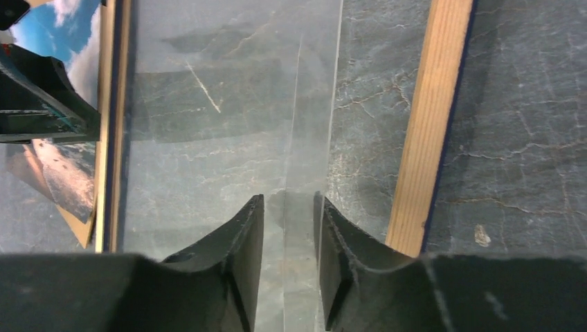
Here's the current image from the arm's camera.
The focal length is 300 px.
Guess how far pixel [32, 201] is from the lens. ~538 millimetres
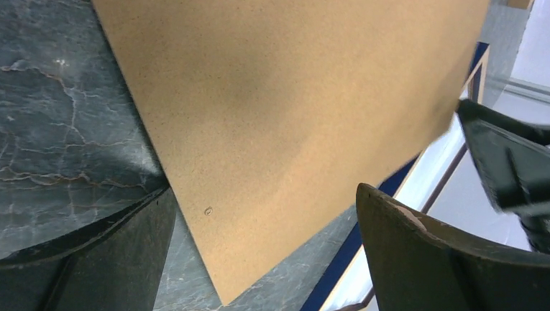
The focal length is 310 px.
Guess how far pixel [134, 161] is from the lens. ~128 millimetres
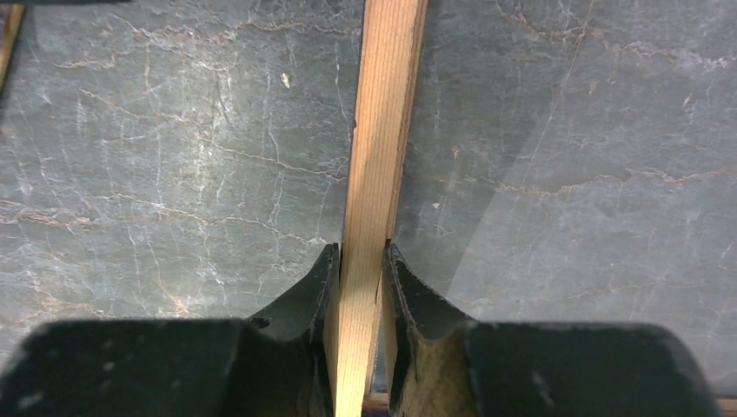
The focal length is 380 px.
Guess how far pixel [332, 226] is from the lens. ~166 millimetres
